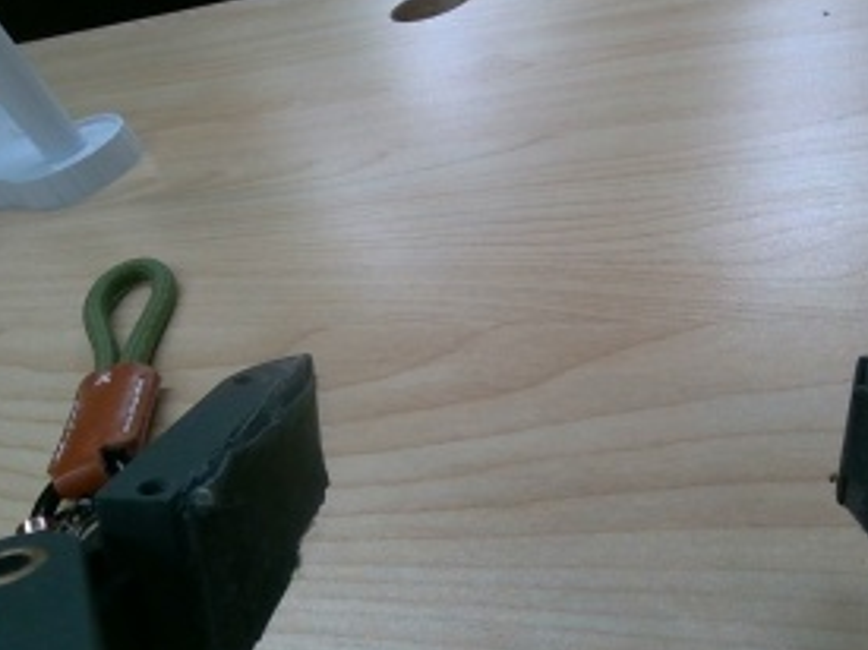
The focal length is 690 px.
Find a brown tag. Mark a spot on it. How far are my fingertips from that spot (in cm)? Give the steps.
Where the fingertips would meet: pixel (580, 396), depth: about 11.2 cm
Brown tag: pixel (105, 430), depth: about 17.4 cm
Ahead = object depth - fingertip depth = 17.4 - 11.2 = 6.2 cm
Right of the fingertips: about -11.6 cm
Down from the fingertips: about 1.3 cm
Straight-line distance = sqrt(ahead^2 + right^2 + down^2) = sqrt(6.2^2 + (-11.6)^2 + 1.3^2) = 13.2 cm
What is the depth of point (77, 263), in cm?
26.7
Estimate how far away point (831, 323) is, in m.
0.157
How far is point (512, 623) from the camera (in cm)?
12.6
